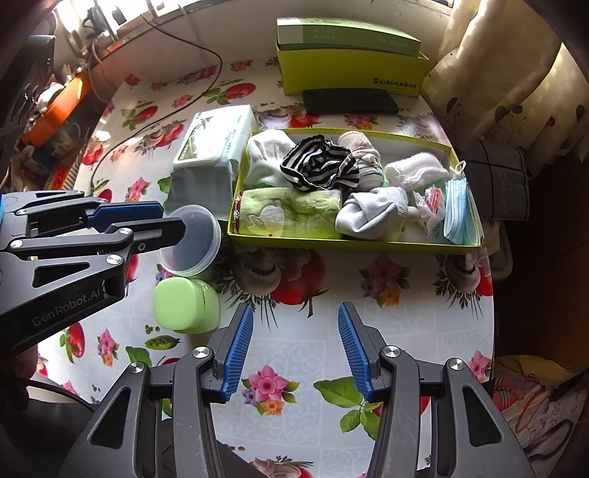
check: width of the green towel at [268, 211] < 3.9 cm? no
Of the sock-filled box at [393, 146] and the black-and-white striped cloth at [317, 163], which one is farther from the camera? the sock-filled box
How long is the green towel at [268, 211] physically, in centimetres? approx. 10.1 cm
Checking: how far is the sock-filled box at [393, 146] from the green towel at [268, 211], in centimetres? approx. 19.5 cm
